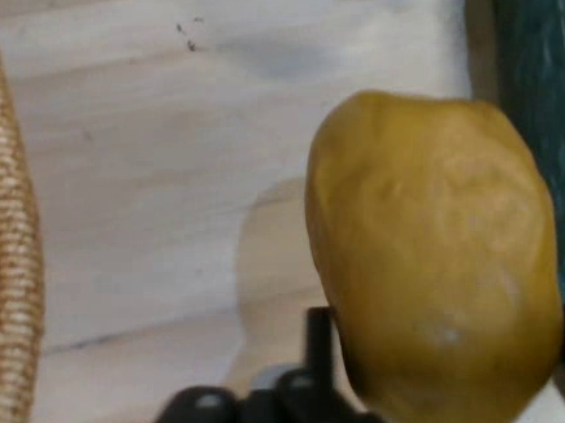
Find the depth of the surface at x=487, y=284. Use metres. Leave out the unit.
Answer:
0.149
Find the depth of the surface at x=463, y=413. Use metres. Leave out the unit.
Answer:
0.153
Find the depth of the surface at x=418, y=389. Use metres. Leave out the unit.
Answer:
0.152
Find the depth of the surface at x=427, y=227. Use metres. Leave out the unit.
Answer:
0.153
